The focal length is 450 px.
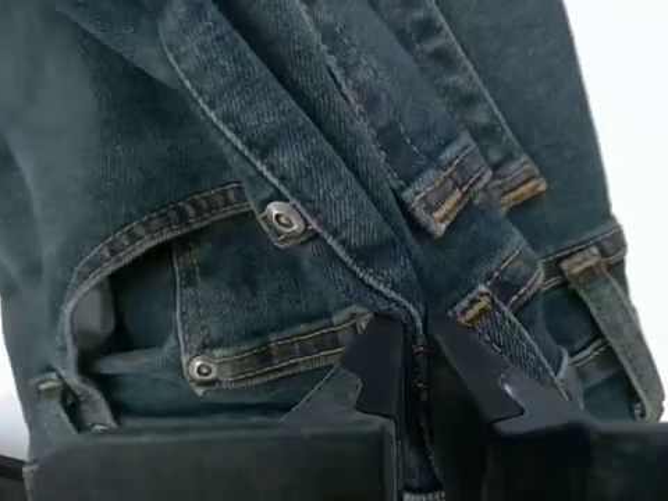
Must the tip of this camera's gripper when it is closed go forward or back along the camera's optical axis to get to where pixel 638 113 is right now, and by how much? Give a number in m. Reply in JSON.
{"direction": "forward", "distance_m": 0.044}

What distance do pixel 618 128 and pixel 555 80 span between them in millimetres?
48

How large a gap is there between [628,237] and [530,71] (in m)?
0.081

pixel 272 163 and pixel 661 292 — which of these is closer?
pixel 272 163

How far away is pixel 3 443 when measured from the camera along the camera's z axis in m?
0.238

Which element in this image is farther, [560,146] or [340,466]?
[560,146]

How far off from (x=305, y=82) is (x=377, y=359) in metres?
0.063

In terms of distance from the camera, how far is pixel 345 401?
63mm

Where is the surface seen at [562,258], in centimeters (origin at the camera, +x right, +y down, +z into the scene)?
(6.9, 0.2, 13.0)

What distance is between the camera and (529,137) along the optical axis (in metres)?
0.127

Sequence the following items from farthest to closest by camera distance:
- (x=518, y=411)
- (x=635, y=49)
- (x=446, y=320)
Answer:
1. (x=635, y=49)
2. (x=446, y=320)
3. (x=518, y=411)

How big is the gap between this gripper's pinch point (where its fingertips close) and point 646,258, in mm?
115

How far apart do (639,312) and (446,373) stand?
0.445 ft

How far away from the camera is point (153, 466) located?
0.122ft

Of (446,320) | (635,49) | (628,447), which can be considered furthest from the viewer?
(635,49)

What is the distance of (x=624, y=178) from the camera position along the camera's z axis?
0.157 meters

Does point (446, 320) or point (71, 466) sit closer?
point (71, 466)

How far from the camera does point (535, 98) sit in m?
0.126

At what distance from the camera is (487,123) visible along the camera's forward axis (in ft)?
0.405

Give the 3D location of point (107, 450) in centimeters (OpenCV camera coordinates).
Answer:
(-1.8, 1.6, 3.7)

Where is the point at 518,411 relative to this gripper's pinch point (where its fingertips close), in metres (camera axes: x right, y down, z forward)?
(0.006, 0.001, -0.050)

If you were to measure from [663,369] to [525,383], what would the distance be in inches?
5.79

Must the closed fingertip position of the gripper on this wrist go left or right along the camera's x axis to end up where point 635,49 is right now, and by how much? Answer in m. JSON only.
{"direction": "right", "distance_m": 0.086}

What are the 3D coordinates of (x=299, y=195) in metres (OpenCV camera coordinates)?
(-0.007, -0.012, 0.098)

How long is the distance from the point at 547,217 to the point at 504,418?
9.0 cm

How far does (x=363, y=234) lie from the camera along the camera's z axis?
9.9cm

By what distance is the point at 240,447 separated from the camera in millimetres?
36
